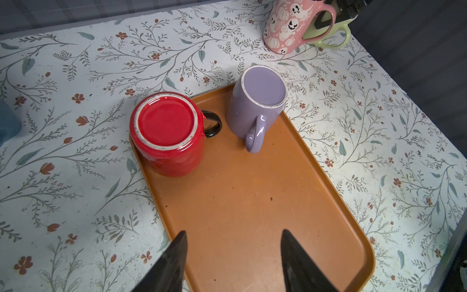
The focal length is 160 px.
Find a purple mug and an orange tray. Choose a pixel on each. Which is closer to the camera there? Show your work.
Purple mug: pixel (258, 97), depth ≈ 23.1 cm
Orange tray: pixel (245, 196), depth ≈ 26.4 cm
Comparison: 23.1 < 26.4
Closer: purple mug
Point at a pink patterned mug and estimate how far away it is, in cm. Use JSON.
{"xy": [292, 14], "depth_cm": 32.0}
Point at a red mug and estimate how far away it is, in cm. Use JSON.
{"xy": [167, 132], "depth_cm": 18.7}
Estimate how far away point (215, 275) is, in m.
0.22
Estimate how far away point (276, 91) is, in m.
0.24
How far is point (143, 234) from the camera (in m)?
0.22
